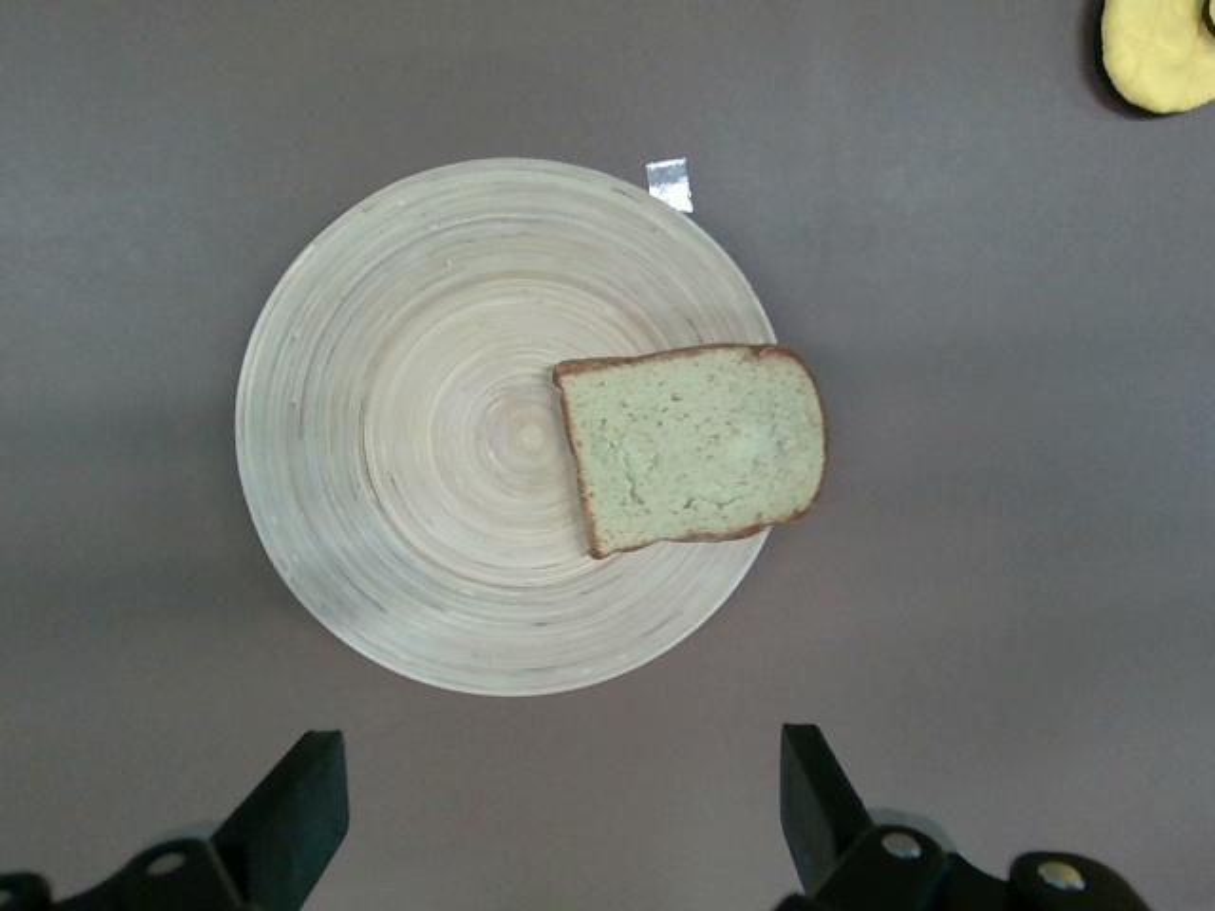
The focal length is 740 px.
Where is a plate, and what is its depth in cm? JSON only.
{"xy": [399, 437], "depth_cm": 42.1}
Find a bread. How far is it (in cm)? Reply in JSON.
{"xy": [693, 446], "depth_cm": 41.0}
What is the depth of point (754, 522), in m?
0.41
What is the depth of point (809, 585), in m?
0.49
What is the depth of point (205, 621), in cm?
44.0
